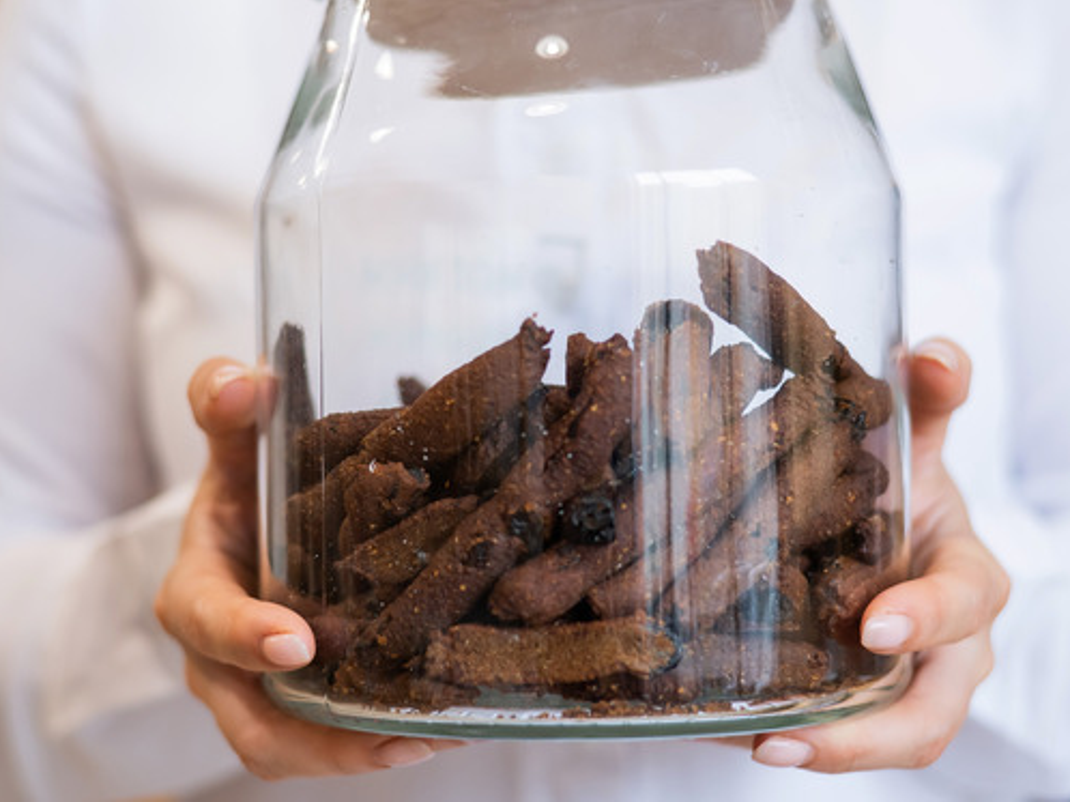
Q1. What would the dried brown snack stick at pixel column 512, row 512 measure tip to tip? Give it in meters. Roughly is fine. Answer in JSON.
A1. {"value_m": 0.11}

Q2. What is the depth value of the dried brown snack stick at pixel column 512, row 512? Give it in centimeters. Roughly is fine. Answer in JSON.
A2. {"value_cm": 70}

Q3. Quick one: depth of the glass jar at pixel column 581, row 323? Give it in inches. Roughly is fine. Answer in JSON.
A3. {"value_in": 29}

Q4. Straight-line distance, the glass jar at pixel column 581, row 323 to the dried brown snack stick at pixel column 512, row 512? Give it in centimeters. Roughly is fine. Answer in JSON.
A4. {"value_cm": 7}

